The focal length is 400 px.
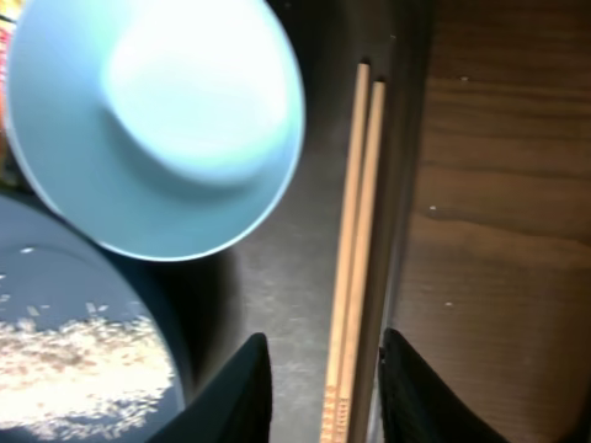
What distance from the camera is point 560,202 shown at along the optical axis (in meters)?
0.188

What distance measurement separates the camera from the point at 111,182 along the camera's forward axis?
0.193m

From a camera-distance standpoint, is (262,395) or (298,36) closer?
(262,395)

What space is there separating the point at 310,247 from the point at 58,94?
134mm

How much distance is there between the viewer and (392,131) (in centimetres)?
19.1

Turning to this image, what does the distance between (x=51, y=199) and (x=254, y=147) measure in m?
0.090

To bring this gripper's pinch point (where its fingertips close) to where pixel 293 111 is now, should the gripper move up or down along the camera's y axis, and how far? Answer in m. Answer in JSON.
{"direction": "up", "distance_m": 0.078}

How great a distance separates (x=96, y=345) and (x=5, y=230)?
82 millimetres

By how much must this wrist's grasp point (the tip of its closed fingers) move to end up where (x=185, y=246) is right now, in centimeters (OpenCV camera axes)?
(-5.2, -2.4, 8.0)

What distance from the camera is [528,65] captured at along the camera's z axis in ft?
0.579

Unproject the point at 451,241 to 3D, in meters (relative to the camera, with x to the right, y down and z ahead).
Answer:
(0.080, 0.010, 0.200)

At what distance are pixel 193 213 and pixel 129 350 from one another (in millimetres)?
98

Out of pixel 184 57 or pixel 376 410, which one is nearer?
pixel 184 57

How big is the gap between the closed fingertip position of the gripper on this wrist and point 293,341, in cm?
13.4

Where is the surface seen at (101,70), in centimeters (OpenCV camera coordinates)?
(-8.9, -7.0, 18.8)

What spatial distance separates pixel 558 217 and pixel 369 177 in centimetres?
9.6

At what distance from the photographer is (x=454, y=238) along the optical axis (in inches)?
7.85

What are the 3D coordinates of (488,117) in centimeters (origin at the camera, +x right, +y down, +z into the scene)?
(9.2, -4.9, 18.4)

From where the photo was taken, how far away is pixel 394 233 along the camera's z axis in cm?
20.3

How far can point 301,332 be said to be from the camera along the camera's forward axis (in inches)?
8.75

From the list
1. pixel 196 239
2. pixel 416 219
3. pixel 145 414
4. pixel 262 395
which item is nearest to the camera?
pixel 262 395

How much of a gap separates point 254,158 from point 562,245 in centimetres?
16.1

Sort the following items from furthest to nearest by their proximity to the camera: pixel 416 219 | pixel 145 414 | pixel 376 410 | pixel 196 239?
pixel 145 414
pixel 376 410
pixel 416 219
pixel 196 239

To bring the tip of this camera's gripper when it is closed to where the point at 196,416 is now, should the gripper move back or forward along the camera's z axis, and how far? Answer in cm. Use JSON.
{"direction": "back", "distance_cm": 3.1}

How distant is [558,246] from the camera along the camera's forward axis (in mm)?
193

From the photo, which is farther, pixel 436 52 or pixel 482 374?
pixel 482 374

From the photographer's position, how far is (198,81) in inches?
7.68
